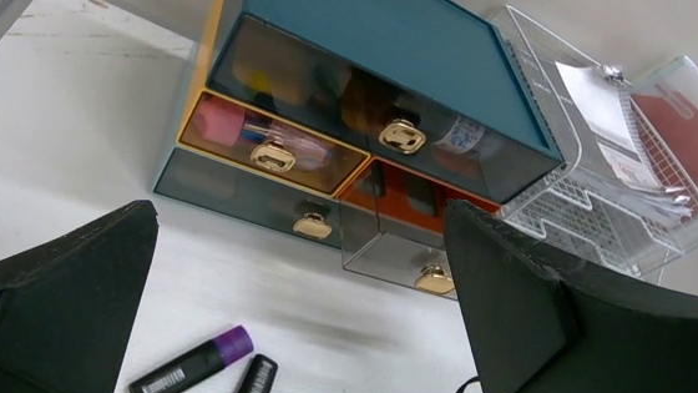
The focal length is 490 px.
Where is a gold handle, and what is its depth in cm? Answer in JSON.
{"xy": [399, 136], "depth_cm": 41.1}
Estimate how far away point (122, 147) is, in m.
0.502
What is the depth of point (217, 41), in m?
0.396
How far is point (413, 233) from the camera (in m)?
0.532
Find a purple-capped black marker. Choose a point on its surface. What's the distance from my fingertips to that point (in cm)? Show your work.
Where the fingertips would meet: pixel (296, 210), depth ≈ 14.9 cm
Purple-capped black marker: pixel (182, 373), depth ≈ 38.2 cm
Ahead = object depth - fingertip depth = 38.2 - 14.9 = 23.3 cm
Right of the fingertips ≈ -9.9 cm
Down from the fingertips ≈ 15.4 cm
Distance = √(ahead² + right² + down²) = √(23.3² + (-9.9)² + 15.4²) = 29.6 cm
